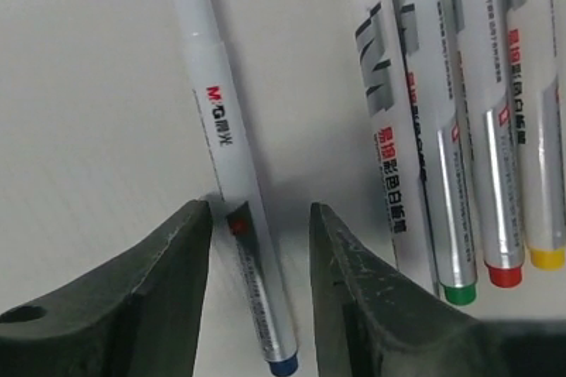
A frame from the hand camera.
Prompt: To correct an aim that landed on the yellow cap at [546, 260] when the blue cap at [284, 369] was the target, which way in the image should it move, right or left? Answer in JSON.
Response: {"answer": "left"}

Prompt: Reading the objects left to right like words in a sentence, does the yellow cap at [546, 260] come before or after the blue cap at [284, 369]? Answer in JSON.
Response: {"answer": "after"}

